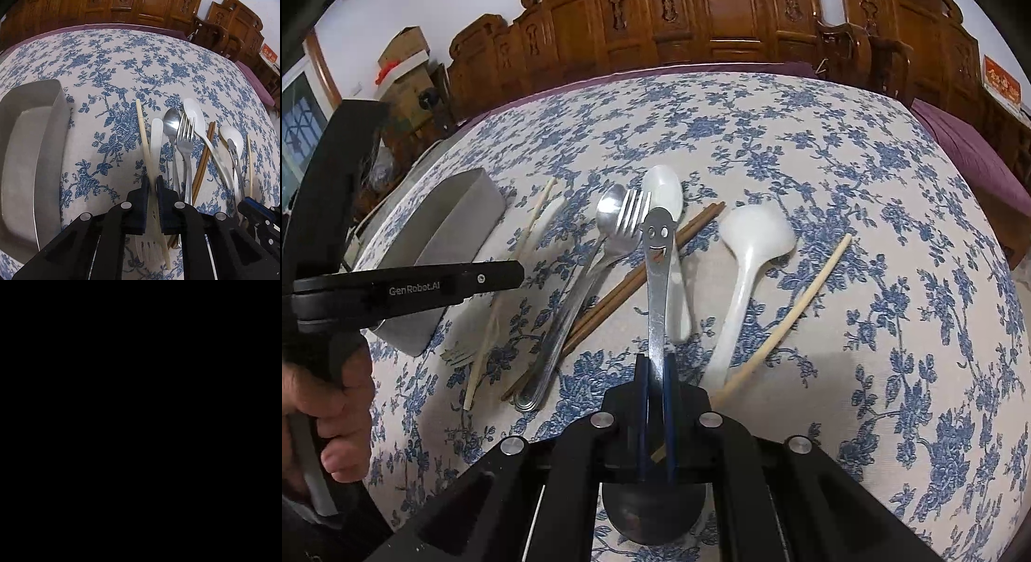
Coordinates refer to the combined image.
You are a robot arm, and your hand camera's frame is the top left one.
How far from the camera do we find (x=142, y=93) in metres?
0.207

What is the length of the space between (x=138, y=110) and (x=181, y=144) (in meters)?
0.078

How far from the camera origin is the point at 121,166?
0.152 m

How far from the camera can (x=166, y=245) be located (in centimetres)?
11.1

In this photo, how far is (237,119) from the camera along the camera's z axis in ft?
0.761

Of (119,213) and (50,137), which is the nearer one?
(119,213)

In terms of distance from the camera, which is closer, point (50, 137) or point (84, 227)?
point (84, 227)

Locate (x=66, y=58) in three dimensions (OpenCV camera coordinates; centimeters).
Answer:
(-18.3, -19.7, 24.0)

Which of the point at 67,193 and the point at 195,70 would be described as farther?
the point at 195,70

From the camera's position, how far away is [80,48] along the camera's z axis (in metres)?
0.268

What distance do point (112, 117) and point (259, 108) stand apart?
1.490ft

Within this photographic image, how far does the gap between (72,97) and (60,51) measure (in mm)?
225

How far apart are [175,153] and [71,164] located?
0.438 ft

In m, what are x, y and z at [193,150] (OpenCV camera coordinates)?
(0.076, 0.015, 0.176)

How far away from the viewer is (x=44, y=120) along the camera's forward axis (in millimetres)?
159

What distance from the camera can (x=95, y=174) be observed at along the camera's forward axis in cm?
14.2

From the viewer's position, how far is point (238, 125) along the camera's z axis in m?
0.225
